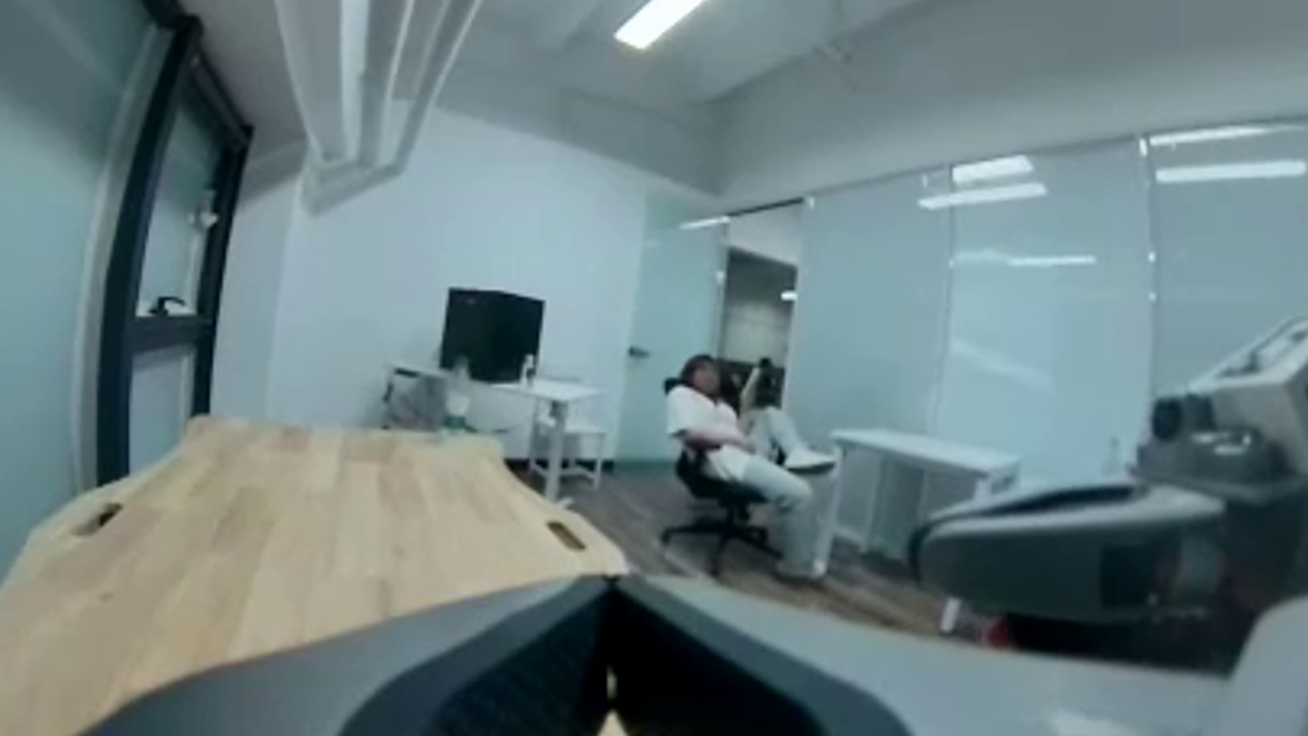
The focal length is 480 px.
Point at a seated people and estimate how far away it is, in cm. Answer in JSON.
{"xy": [699, 418], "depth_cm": 251.8}
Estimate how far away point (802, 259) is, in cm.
351.1
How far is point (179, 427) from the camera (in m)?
1.662
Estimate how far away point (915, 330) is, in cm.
262.2
